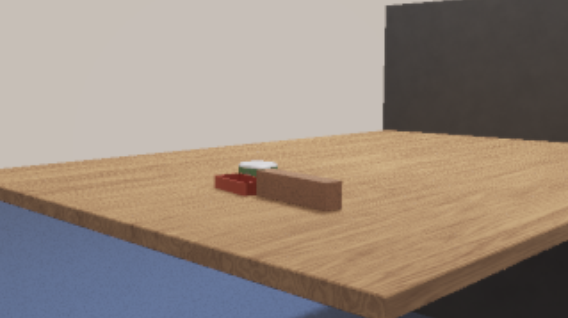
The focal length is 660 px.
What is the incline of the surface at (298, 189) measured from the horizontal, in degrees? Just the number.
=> 89
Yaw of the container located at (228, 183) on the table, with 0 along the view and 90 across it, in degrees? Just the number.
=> 36
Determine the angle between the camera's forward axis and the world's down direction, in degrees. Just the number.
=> 83
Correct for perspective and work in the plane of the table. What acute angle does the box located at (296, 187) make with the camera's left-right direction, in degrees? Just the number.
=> 49
